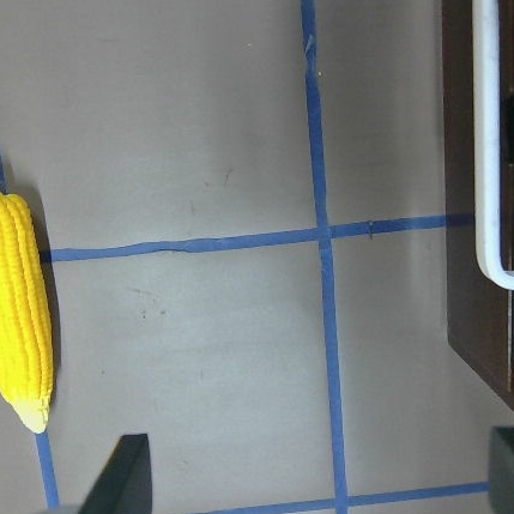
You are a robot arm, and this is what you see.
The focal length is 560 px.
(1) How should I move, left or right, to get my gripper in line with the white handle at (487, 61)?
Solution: right
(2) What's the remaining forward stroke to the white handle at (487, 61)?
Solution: ~12.4 centimeters
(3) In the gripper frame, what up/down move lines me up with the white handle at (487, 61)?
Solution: 13.2 centimeters up
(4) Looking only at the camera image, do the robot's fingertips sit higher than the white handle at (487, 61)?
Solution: no
